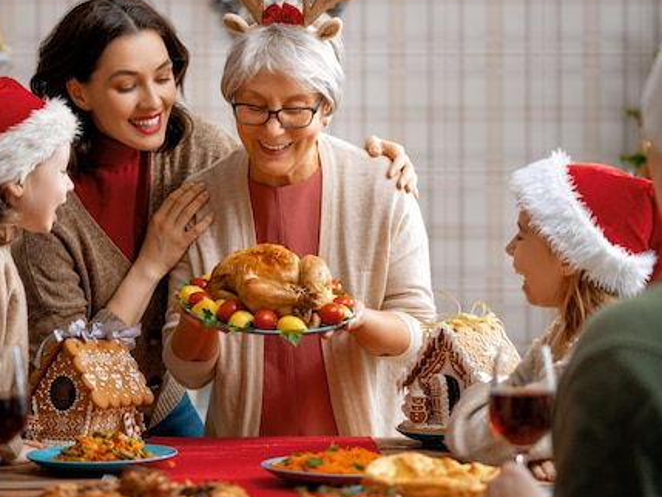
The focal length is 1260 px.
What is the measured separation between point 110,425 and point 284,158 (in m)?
0.84

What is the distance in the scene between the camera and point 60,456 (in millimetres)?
2274

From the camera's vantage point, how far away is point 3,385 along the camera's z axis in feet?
5.62

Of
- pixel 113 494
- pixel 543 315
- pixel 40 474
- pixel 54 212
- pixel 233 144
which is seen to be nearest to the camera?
pixel 113 494

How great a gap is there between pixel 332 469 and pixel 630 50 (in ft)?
14.1

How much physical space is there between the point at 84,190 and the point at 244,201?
1.38ft

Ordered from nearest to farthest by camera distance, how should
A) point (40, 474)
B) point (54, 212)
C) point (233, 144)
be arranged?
point (40, 474)
point (54, 212)
point (233, 144)

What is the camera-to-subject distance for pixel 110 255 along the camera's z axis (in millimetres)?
3166

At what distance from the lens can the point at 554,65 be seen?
233 inches

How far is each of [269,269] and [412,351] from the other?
0.44m

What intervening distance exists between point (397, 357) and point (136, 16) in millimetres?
1092

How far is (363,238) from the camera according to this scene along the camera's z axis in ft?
10.2

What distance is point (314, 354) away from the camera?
3.06m

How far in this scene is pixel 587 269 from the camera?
2456 millimetres

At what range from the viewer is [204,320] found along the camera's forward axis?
2.61 meters

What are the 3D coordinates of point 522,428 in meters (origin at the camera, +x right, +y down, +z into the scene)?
(0.25, 0.24, 1.69)

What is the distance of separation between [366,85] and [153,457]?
150 inches

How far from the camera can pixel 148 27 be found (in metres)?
3.19

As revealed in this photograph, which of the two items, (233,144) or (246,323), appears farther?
(233,144)

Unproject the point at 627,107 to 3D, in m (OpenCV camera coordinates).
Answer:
(1.38, -0.66, 5.93)

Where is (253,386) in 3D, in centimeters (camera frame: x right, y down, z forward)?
(-19, 33, 303)

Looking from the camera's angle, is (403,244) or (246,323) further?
(403,244)
